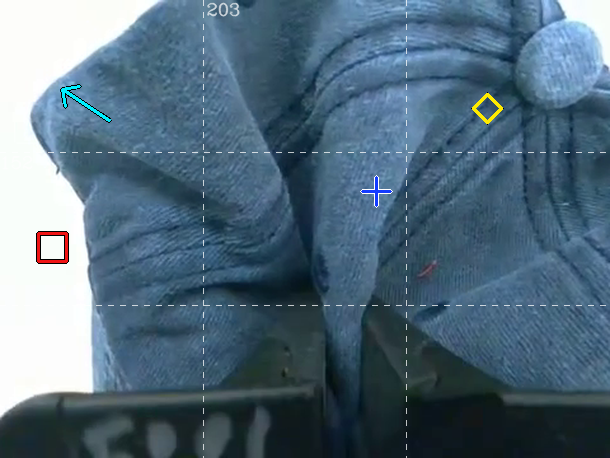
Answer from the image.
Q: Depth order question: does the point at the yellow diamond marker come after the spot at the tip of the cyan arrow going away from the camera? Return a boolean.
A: True
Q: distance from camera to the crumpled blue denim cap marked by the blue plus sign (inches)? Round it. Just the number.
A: 4
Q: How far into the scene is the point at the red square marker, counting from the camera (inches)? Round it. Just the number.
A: 5
